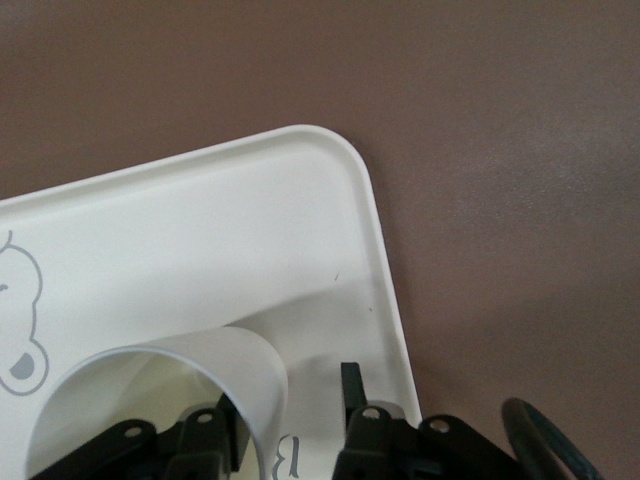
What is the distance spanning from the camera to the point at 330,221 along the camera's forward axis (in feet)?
0.63

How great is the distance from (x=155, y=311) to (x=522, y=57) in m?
0.22

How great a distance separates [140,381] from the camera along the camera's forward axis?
16.5cm

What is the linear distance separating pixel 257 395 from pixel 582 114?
19.2cm

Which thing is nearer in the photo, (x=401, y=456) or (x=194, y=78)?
(x=401, y=456)

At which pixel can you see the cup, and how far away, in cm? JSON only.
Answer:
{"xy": [250, 370], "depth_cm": 14.2}

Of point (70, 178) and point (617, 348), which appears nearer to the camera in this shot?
point (617, 348)

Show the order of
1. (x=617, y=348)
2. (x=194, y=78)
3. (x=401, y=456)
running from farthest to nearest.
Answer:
1. (x=194, y=78)
2. (x=617, y=348)
3. (x=401, y=456)

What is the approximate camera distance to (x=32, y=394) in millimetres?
210

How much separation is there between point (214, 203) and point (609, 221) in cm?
19.2

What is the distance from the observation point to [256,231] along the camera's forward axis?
7.71 inches

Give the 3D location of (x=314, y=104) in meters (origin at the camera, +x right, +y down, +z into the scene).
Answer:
(-0.004, -0.070, 0.197)

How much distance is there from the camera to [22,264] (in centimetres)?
21.1

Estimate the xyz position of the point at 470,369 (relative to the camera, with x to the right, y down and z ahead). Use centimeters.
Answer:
(7.2, 6.2, 18.6)

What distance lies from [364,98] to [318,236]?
73 millimetres

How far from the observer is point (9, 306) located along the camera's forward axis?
8.35 inches

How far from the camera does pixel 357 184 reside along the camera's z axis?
0.19 meters

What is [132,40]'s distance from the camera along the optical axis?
0.684 feet
